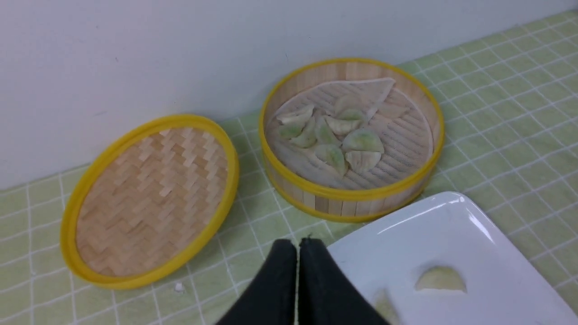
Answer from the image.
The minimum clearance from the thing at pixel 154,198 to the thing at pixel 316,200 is 1.4 inches.
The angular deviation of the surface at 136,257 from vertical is 68 degrees.
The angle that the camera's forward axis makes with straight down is 37 degrees.
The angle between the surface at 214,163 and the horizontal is 31 degrees.
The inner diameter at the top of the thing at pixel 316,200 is 9.9 inches.
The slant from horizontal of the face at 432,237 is 4 degrees.
